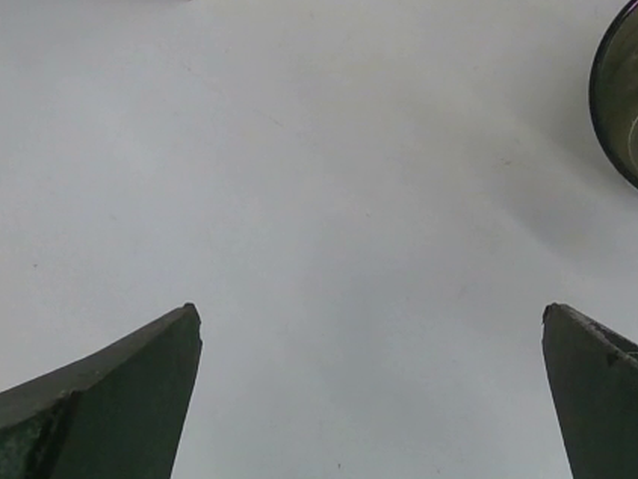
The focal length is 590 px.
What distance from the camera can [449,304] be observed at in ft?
1.009

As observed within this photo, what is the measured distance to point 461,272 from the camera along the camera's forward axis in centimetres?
30.6

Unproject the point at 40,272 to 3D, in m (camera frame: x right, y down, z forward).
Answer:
(-0.189, 0.023, 0.421)

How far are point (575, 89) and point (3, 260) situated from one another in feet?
1.280

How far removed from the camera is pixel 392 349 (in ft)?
1.045

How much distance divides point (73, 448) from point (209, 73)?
0.315m

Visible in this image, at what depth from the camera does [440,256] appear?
31.1 centimetres

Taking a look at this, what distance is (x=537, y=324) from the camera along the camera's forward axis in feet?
0.948

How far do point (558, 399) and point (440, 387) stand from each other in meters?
0.180

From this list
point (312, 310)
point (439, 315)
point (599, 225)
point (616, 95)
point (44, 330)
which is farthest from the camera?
point (44, 330)

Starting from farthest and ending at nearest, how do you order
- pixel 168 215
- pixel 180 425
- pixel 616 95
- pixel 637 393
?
pixel 168 215 → pixel 616 95 → pixel 180 425 → pixel 637 393

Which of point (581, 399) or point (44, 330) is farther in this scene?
point (44, 330)

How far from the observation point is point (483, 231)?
0.302m

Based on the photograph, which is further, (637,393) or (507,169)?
(507,169)

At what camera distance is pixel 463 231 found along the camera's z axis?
0.307m

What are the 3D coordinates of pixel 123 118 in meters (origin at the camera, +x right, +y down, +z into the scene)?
(-0.127, -0.079, 0.400)

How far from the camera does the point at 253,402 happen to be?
35.0cm

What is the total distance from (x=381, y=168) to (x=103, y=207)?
0.630 feet

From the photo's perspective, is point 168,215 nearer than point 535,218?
No

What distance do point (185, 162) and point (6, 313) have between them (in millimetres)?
175

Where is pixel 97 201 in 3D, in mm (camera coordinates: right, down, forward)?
(-145, -25, 404)

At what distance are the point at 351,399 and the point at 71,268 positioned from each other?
213 millimetres

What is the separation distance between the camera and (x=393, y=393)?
31.7cm
